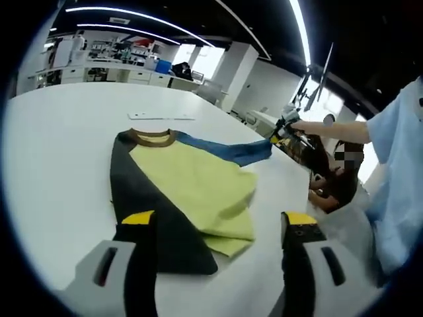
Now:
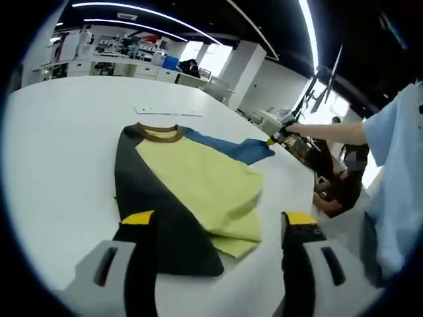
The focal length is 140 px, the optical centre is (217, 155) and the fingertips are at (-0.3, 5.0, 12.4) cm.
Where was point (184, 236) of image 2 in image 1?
[177, 236]
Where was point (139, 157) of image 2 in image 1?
[133, 162]
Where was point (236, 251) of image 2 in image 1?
[230, 250]
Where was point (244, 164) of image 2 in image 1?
[237, 165]
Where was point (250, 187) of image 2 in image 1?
[243, 188]
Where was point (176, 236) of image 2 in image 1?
[170, 236]
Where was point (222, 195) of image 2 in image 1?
[214, 196]
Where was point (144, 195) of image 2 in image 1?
[139, 198]
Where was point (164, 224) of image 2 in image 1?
[161, 224]
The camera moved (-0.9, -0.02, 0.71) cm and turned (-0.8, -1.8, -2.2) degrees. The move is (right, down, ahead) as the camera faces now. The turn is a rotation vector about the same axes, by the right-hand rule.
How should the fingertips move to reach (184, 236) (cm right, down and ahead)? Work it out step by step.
Same point in image 1: (177, 236)
Lens distortion: too large to triangulate
Depth by eye ≈ 14.2 cm
Right of the camera ≈ -4.0 cm
Down from the camera ≈ 9.6 cm
From the fingertips = (right, down, depth) - fingertips = (-4.0, 9.6, 14.2) - (-0.3, 5.0, 12.4) = (-3.7, 4.6, 1.8) cm
Would the fingertips close on that exact spot? no
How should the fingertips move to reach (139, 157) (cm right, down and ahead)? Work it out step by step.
Same point in image 1: (133, 162)
Lens distortion: too large to triangulate
Depth by eye ≈ 20.8 cm
Right of the camera ≈ -13.1 cm
Down from the camera ≈ 0.4 cm
From the fingertips = (right, down, depth) - fingertips = (-13.1, 0.4, 20.8) - (-0.3, 5.0, 12.4) = (-12.8, -4.6, 8.4) cm
Would the fingertips close on that exact spot? no
